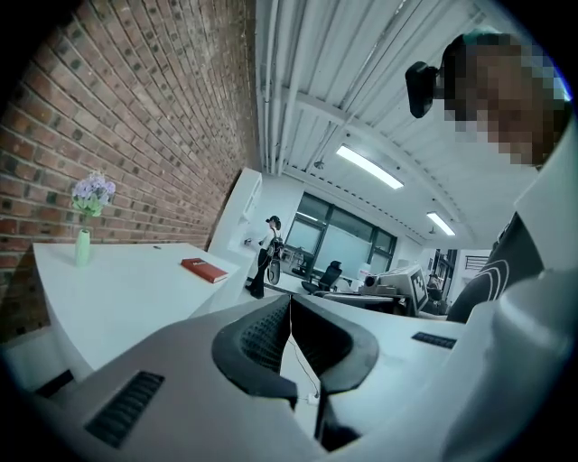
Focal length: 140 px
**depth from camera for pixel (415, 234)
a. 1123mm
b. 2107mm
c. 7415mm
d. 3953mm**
d

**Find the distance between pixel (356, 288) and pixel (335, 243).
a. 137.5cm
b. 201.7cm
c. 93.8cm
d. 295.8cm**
a

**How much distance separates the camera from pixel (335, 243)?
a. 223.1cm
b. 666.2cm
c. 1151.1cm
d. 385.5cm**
d

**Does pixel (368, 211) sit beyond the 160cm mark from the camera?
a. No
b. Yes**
b

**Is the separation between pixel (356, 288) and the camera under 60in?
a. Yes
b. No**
b

